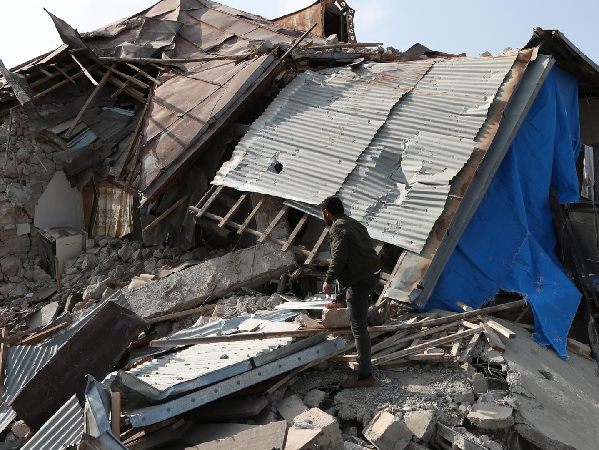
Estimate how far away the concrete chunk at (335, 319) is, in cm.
554.7
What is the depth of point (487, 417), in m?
4.727
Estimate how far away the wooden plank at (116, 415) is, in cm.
409.8
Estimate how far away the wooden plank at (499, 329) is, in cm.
594.9
